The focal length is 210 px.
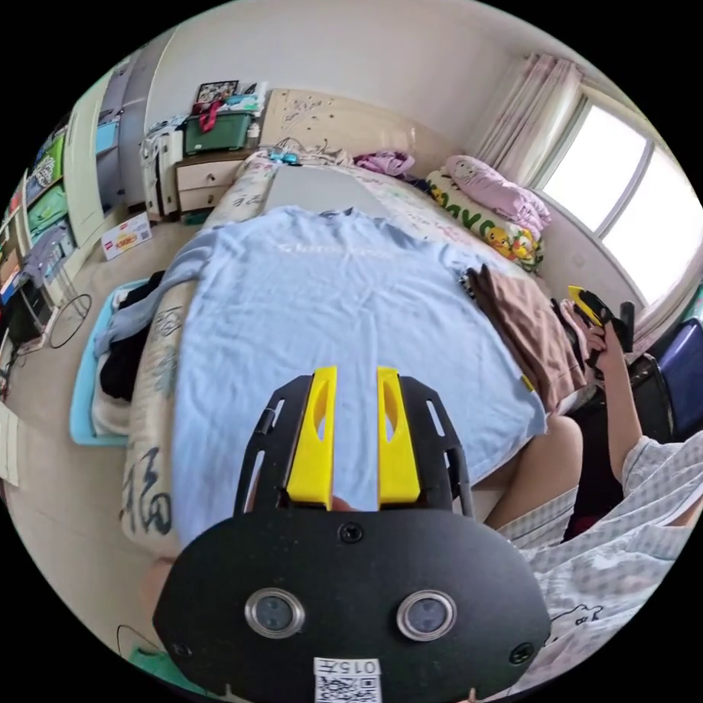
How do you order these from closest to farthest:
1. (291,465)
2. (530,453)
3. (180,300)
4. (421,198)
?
(291,465) < (180,300) < (530,453) < (421,198)

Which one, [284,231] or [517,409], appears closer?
[517,409]

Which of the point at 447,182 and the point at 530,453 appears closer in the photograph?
the point at 530,453

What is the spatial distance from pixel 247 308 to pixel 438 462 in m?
0.329

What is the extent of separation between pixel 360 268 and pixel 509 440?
1.497 feet

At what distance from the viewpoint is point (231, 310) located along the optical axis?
300mm

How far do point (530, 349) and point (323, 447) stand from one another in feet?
1.953

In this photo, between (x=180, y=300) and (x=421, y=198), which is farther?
(x=421, y=198)

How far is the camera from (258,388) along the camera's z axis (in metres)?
0.242

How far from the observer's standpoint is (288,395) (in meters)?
0.099

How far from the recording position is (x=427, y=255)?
0.587 metres

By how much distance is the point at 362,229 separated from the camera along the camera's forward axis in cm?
58.4

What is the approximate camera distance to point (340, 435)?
0.237 metres

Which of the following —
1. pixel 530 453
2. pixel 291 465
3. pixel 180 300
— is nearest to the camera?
pixel 291 465

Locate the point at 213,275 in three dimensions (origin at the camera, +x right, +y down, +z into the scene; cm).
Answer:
(-25.1, -13.9, 33.0)

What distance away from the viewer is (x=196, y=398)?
209 mm

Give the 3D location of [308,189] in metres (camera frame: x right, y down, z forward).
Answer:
(-0.186, -0.692, 0.756)

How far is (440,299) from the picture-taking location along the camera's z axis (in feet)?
1.522

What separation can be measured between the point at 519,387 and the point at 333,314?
0.413 metres

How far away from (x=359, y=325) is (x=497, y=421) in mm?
295

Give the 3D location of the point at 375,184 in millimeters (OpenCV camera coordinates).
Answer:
(145, -1088, 1151)

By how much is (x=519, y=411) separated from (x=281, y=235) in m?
0.651

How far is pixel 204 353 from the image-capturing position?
24.8cm
